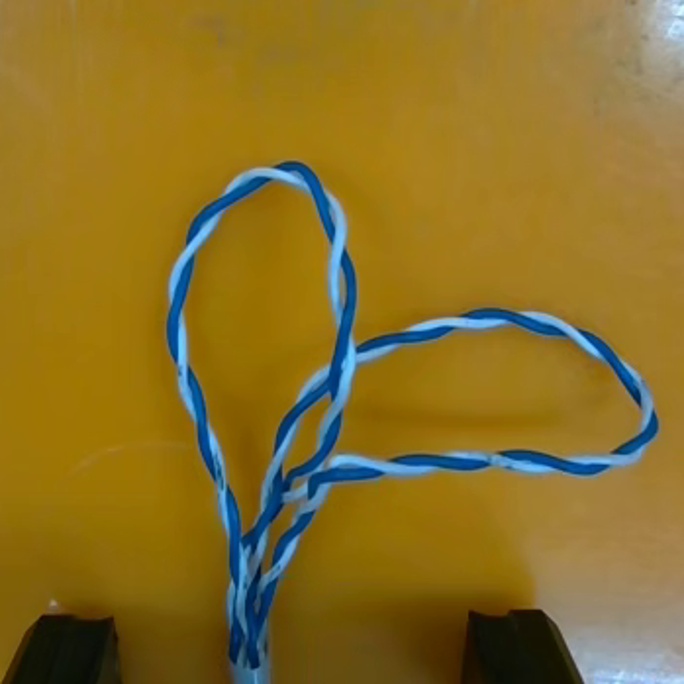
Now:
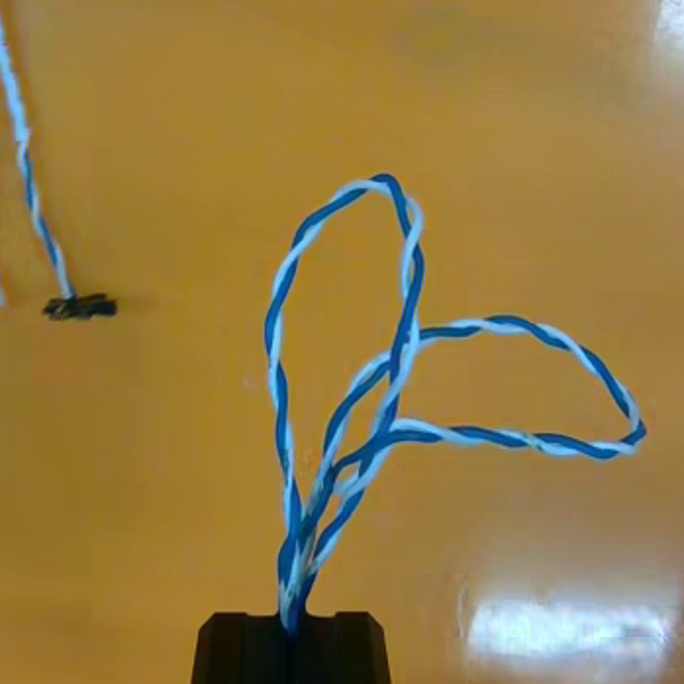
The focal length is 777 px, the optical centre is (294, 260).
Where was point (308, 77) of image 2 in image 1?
[68, 105]
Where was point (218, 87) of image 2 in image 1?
out of view
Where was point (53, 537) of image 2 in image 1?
out of view
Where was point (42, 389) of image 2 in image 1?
out of view
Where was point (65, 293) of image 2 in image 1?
out of view
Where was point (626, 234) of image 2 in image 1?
[674, 333]
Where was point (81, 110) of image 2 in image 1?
out of view
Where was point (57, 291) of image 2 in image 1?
out of view
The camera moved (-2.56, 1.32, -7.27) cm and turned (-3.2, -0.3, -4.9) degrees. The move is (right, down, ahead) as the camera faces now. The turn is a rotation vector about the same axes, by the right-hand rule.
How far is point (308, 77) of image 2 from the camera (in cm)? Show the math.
In image 1: (68, 105)
Lens distortion: small
Without the rotation = (68, 105) rotated by (3.2, 0.3, 4.9) degrees = (85, 41)
Shift in x = 85 - 308 = -223 px
Pixels from centre = 85 - 294 = -209 px
Depth = (focal length × move right - pixels from centre × move ahead) / shift = (777 × (-2.56) - (-209) × (-7.27)) / (-223) = (-1989.12 - 1519.43) / (-223) = -3508.55 / (-223) = 15.7 cm
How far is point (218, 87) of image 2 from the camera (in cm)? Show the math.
In image 1: out of view, so can't triangulate
Depth by eye ≈ 15.8 cm
